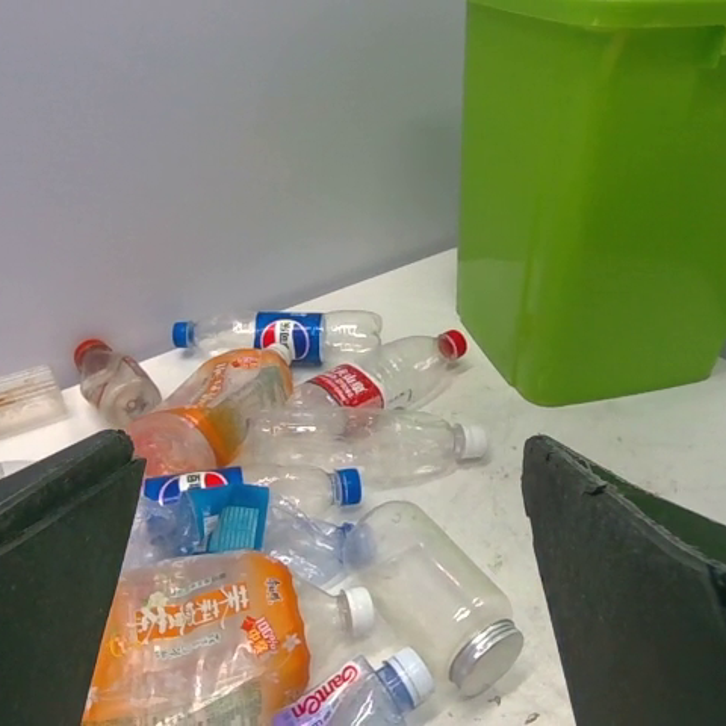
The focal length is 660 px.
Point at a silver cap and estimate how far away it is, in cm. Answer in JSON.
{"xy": [483, 661], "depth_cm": 40.0}
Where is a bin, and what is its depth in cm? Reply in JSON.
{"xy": [648, 102], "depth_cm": 49.3}
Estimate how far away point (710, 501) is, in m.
0.570
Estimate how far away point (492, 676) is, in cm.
42.1
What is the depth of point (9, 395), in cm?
63.1
